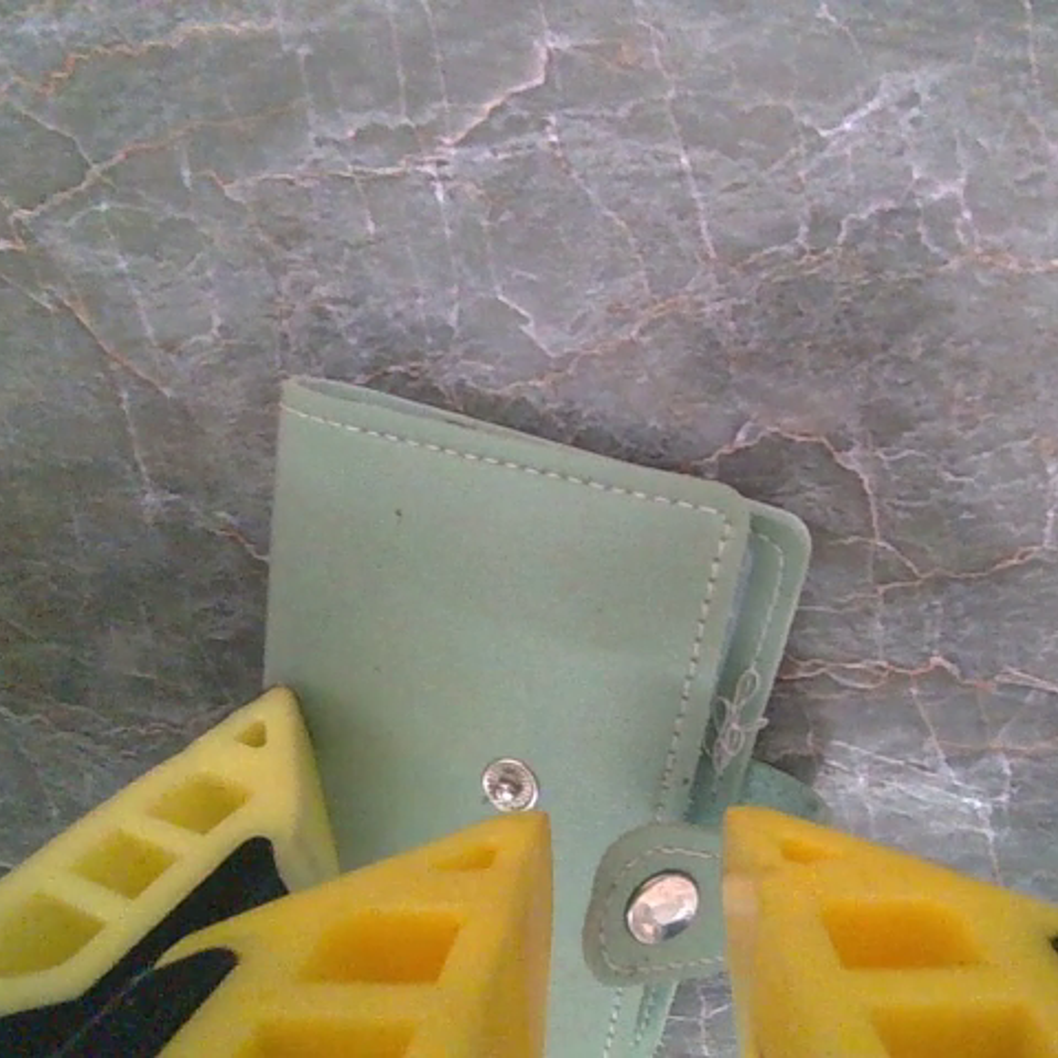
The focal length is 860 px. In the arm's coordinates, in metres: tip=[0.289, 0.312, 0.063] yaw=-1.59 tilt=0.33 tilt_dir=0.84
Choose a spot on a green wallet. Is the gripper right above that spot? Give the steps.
Green wallet: pixel (521, 622)
Where the gripper would land: (683, 729)
Gap right in the image: about -0.023 m
Gap up in the image: about 0.014 m
Image right, in the arm's axes = (cos(yaw), sin(yaw)) = (cos(-1.59), sin(-1.59)) = (-0.019, -1.000)
Image up, in the arm's axes = (-sin(yaw), cos(yaw)) = (1.000, -0.019)
Move = gap right * image right + gap up * image up = -0.023 * (-0.019, -1.000) + 0.014 * (1.000, -0.019) = (0.014, 0.023) m
Goal = tip + move = (0.289, 0.312) + (0.014, 0.023) = (0.303, 0.335) m
Length of the move = sqrt(0.014^2 + 0.023^2) = 0.027 m
Lined up (within 0.02 m)? 0.027 >= 0.02, so no
